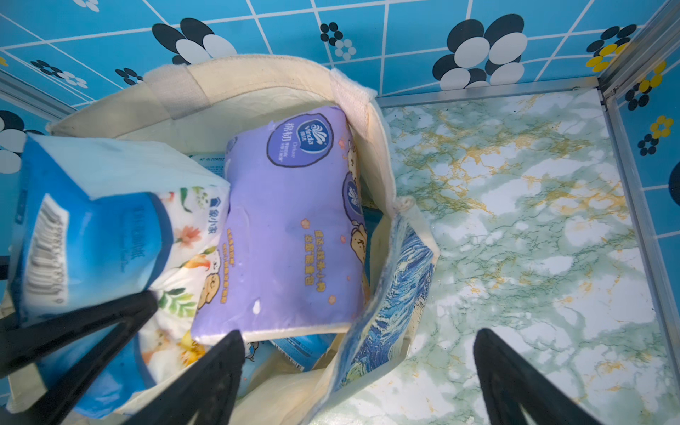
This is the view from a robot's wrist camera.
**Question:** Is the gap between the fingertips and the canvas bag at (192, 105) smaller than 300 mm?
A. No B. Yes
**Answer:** B

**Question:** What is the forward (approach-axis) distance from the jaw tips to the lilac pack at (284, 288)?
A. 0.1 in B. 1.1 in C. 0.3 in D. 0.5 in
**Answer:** B

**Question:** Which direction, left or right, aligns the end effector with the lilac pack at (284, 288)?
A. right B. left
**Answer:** B

